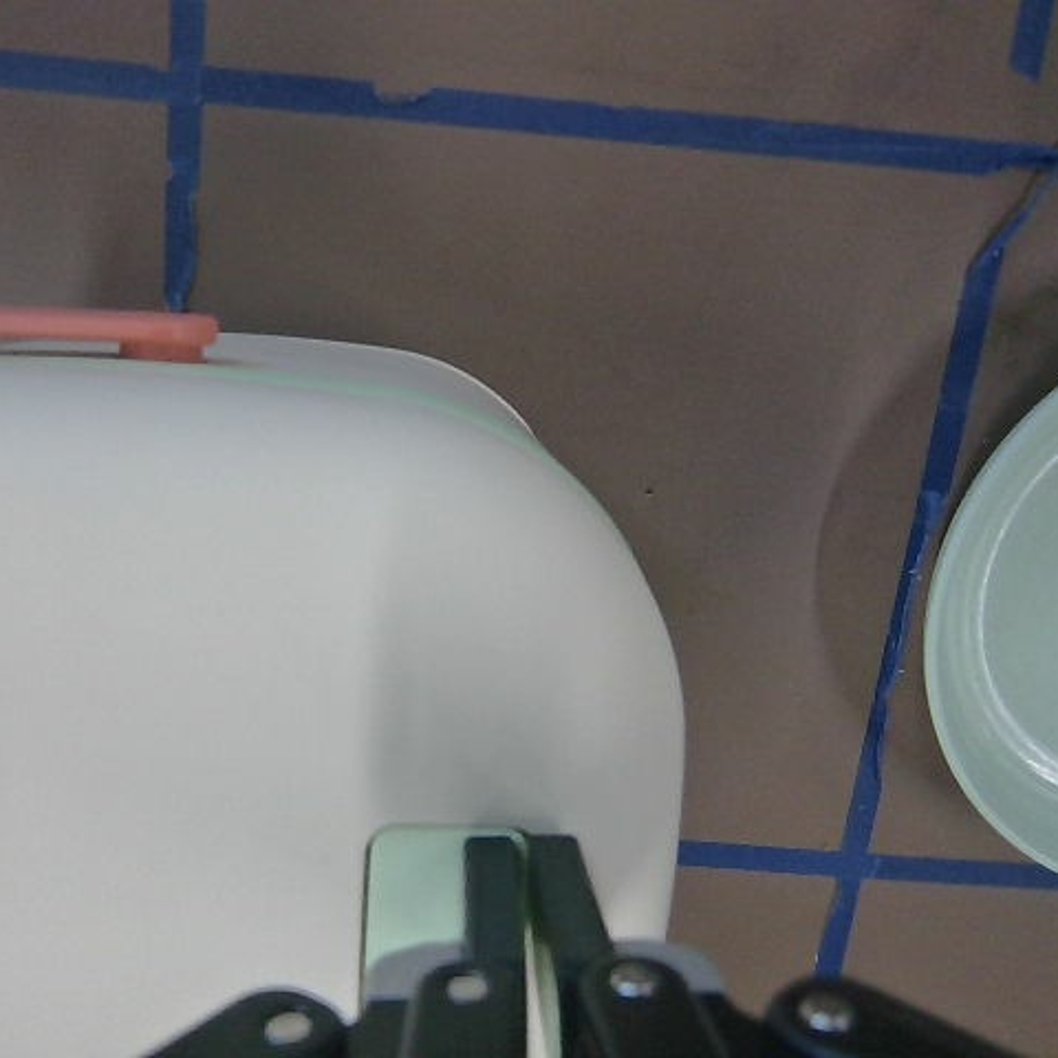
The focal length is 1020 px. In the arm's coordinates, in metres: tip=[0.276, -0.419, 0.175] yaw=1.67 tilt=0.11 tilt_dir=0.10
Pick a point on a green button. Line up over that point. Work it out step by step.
Green button: at (417, 891)
Spot straight below the gripper: (478, 597)
Error right in the image ≈ -0.016 m
Error up in the image ≈ 0.004 m
Image right, in the arm's axes = (cos(yaw), sin(yaw)) = (cos(1.67), sin(1.67)) = (-0.099, 0.995)
Image up, in the arm's axes = (-sin(yaw), cos(yaw)) = (-0.995, -0.099)
Move = error right × image right + error up × image up = -0.016 × (-0.099, 0.995) + 0.004 × (-0.995, -0.099) = (-0.002, -0.016) m
New position = tip + move = (0.276, -0.419) + (-0.002, -0.016) = (0.274, -0.435) m
Distance to move = √((-0.002)² + (-0.016)²) = 0.016 m
Lined up to begin with (within 0.02 m)? 0.016 < 0.02, so yes
